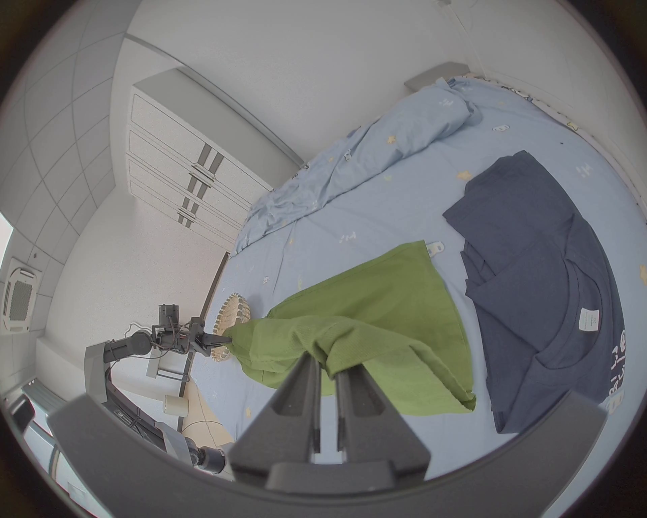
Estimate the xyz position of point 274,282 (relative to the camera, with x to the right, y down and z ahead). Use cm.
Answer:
(-18.0, 8.6, 63.8)

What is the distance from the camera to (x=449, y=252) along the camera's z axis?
0.272 m

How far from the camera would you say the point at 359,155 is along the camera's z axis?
564 mm

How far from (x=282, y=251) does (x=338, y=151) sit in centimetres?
48.4

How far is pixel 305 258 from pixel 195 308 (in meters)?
3.590

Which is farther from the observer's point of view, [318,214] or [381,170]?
[318,214]

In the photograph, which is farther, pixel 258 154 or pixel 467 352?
pixel 258 154

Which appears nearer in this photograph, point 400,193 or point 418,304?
point 418,304

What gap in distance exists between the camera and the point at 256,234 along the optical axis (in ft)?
3.278

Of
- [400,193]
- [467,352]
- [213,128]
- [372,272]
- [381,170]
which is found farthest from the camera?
[213,128]

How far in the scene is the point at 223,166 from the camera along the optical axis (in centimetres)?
117.5

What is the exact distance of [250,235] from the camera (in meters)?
1.060

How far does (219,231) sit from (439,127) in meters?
2.303

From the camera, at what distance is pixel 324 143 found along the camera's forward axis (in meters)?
1.414

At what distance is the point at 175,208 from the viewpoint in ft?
5.465

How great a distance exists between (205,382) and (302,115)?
6.433 feet

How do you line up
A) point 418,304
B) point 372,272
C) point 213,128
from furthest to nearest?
point 213,128 > point 372,272 > point 418,304

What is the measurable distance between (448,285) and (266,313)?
535 mm

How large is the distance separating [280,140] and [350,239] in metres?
1.505

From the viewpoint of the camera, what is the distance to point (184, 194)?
145.5 centimetres

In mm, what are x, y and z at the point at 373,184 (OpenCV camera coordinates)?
(163, -240, 518)

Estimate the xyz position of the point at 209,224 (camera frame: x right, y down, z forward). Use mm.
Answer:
(-1381, -432, 1885)

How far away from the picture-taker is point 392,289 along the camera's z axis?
12.19 inches
